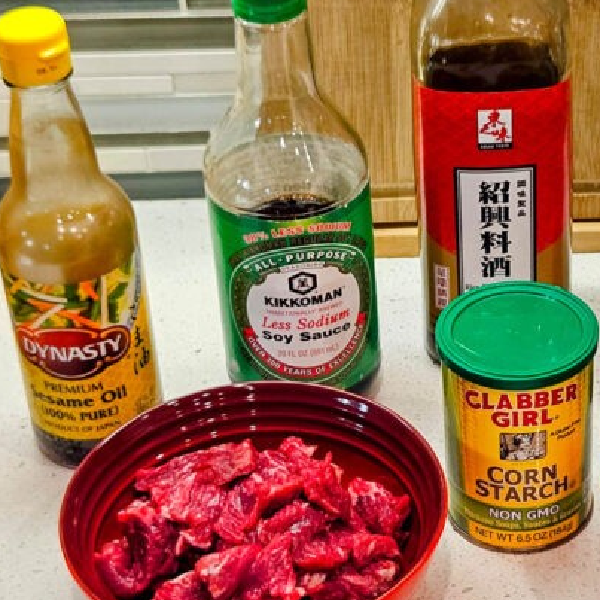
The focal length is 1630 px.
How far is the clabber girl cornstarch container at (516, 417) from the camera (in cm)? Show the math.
Endpoints: (516, 281), (516, 553)
Actual size ≈ 16.9 cm
Apparent size = 553 - 281 = 272 px
Depth = focal length × actual size / apparent size = 1630 × 16.9 / 272 = 101.3 cm
